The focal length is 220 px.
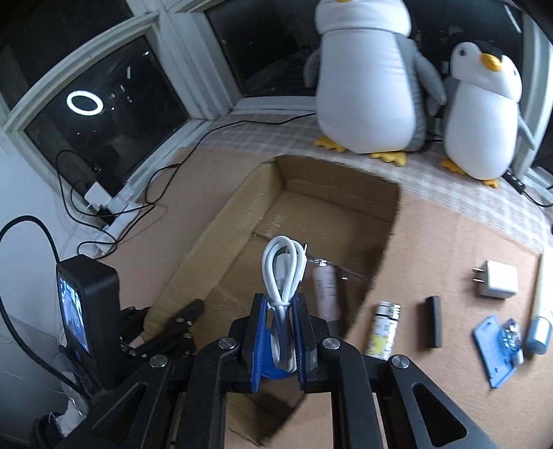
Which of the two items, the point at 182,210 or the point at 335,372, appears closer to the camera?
the point at 335,372

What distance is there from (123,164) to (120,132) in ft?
0.270

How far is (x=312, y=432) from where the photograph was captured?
0.139 m

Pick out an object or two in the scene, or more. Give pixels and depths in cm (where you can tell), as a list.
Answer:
- pink tube (327, 291): 19.8 cm
- small bottle (383, 328): 17.4 cm
- box (212, 251): 24.2 cm
- black bar (433, 322): 15.7 cm
- white plug adapter (498, 278)
- long cream tube (543, 301)

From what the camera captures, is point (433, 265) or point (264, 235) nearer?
point (433, 265)

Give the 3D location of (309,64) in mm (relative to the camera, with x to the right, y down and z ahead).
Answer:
(52, -263, 297)

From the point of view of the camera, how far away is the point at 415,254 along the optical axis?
21.4 centimetres

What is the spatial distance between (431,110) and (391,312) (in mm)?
283

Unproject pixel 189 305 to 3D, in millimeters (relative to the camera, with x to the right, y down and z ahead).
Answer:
(-96, 88, 222)

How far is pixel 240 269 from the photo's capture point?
0.262 metres

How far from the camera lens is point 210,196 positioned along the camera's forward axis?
364mm

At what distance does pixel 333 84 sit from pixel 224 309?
1.065ft

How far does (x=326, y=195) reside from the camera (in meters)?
0.277

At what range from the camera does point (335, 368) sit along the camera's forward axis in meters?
0.064

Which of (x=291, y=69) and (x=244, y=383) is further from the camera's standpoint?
(x=291, y=69)

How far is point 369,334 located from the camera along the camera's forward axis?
0.600 feet

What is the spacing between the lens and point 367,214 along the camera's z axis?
253mm

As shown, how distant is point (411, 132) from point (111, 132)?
60.2cm
